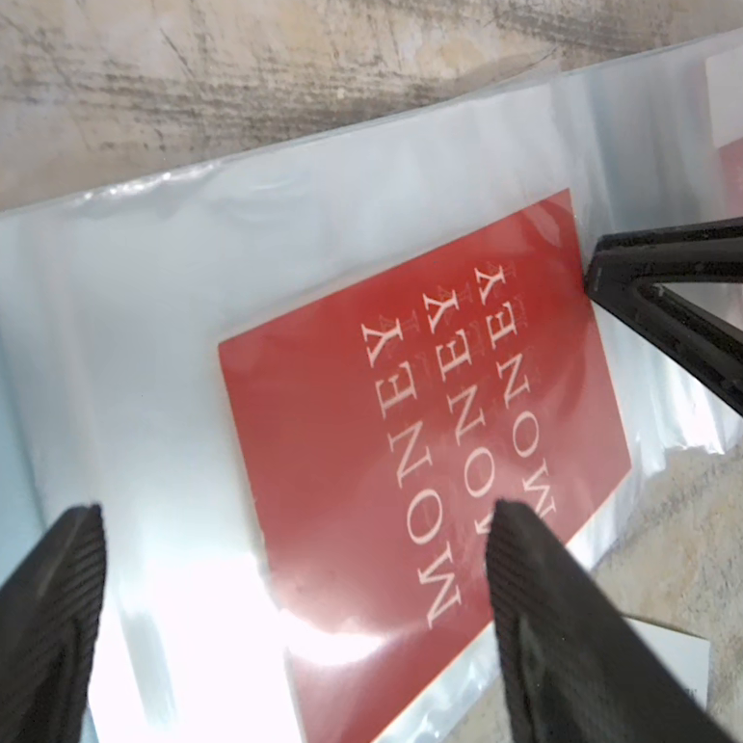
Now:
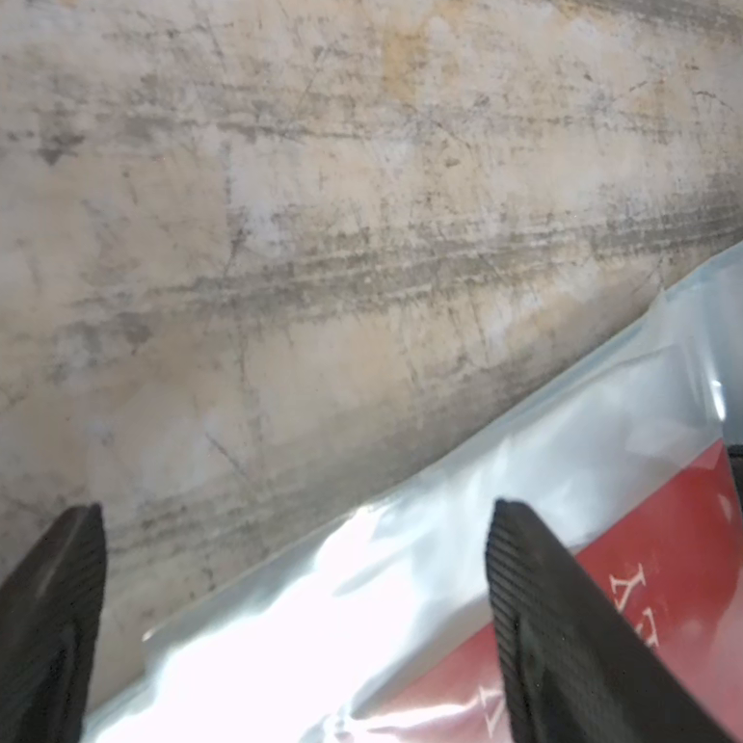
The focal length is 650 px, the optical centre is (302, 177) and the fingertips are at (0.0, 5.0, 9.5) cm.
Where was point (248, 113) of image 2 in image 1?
out of view
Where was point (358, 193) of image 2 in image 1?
out of view
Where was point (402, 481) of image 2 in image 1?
[322, 131]
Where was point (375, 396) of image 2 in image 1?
[303, 57]
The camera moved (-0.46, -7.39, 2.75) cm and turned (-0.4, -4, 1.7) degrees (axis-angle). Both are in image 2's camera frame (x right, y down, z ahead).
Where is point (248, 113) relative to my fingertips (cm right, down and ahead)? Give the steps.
Match in image 1: out of view, so can't triangulate
Depth by eye ≈ 12.9 cm
Right of the camera = (x − centre x) × depth / focal length = (248 − 302) × 12.9 / 650 = -1.1 cm
Down from the camera = (y − centre y) × depth / focal length = (113 − 177) × 12.9 / 650 = -1.3 cm
From the fingertips = (right, down, depth) − fingertips = (-1.1, -1.3, 12.9) − (0.0, 5.0, 9.5) = (-1.1, -6.3, 3.4) cm
Between the fingers? no
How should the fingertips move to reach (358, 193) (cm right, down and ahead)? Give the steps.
Match in image 1: out of view, so can't triangulate
Depth by eye ≈ 14.2 cm
Right of the camera = (x − centre x) × depth / focal length = (358 − 302) × 14.2 / 650 = 1.2 cm
Down from the camera = (y − centre y) × depth / focal length = (193 − 177) × 14.2 / 650 = 0.3 cm
From the fingertips = (right, down, depth) − fingertips = (1.2, 0.3, 14.2) − (0.0, 5.0, 9.5) = (1.2, -4.7, 4.7) cm
Between the fingers? no
